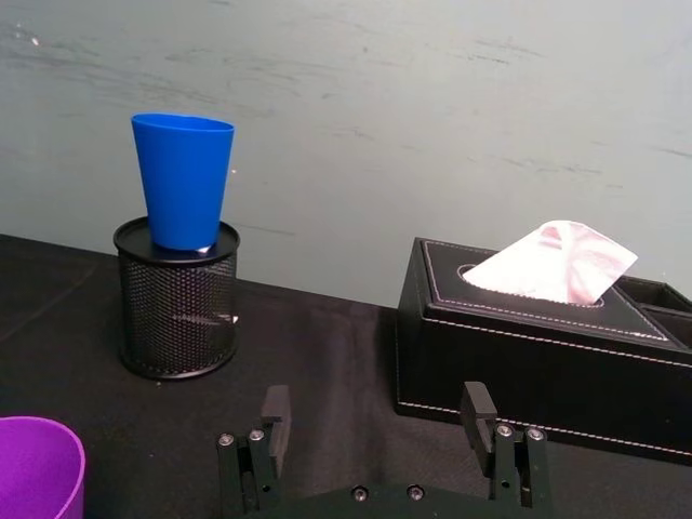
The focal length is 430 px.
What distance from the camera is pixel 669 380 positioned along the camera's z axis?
278mm

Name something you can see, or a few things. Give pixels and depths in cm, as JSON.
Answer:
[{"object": "purple cup", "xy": [38, 466], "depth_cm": 18.8}]

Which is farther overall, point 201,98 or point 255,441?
point 201,98

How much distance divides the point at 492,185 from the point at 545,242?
351mm

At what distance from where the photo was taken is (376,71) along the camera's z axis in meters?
0.599

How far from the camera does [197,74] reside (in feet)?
2.071

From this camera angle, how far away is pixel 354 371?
0.348 m

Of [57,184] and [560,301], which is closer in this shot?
[560,301]

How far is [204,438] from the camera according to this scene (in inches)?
10.44

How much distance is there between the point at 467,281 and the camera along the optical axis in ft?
1.040

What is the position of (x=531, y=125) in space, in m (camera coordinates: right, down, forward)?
(0.265, -0.191, 0.602)

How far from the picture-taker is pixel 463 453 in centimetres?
28.6

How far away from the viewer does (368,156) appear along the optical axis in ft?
2.128

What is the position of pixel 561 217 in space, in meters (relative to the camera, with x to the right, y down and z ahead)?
(0.332, -0.065, 0.649)

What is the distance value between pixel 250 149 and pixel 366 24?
0.248 metres

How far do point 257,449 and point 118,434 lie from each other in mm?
175

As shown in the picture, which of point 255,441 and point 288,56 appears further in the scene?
point 288,56

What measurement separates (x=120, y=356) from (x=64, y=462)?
0.146m
